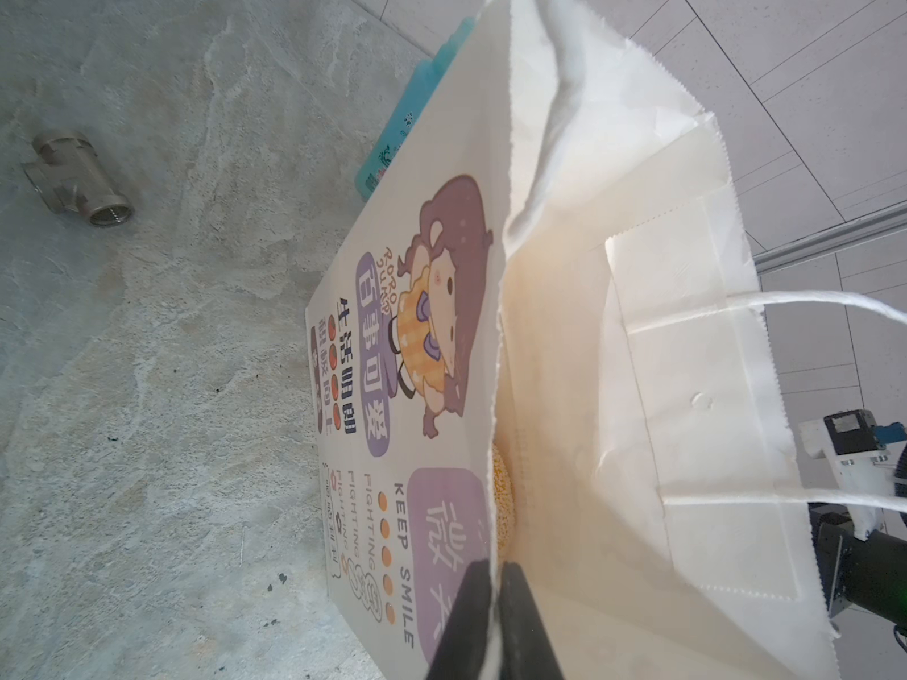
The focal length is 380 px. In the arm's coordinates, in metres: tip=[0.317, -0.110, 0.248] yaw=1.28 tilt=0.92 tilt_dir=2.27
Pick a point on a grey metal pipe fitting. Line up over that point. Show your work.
Grey metal pipe fitting: at (77, 177)
Where the gripper would land: (437, 556)
Offset right in the image ≈ -0.146 m
Offset up in the image ≈ 0.185 m
Image right, in the arm's axes = (cos(yaw), sin(yaw)) = (cos(1.28), sin(1.28)) = (0.287, 0.958)
Image up, in the arm's axes = (-sin(yaw), cos(yaw)) = (-0.958, 0.287)
Move = offset right · image right + offset up · image up = -0.146 · (0.287, 0.958) + 0.185 · (-0.958, 0.287) = (-0.219, -0.087) m
New position = tip + move = (0.317, -0.110) + (-0.219, -0.087) = (0.098, -0.197) m
Length of the move = √((-0.219)² + (-0.087)²) = 0.236 m
Already lined up (within 0.02 m)? 0.236 ≥ 0.02, so no
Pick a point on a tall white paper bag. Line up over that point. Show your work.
Tall white paper bag: at (641, 382)
Where the gripper would land: (437, 556)
Offset right in the image ≈ 0.134 m
Offset up in the image ≈ 0.066 m
Image right, in the arm's axes = (cos(yaw), sin(yaw)) = (cos(1.28), sin(1.28)) = (0.287, 0.958)
Image up, in the arm's axes = (-sin(yaw), cos(yaw)) = (-0.958, 0.287)
Move = offset right · image right + offset up · image up = 0.134 · (0.287, 0.958) + 0.066 · (-0.958, 0.287) = (-0.025, 0.147) m
New position = tip + move = (0.317, -0.110) + (-0.025, 0.147) = (0.292, 0.037) m
Length of the move = √((-0.025)² + 0.147²) = 0.149 m
Already lined up (within 0.02 m)? 0.149 ≥ 0.02, so no
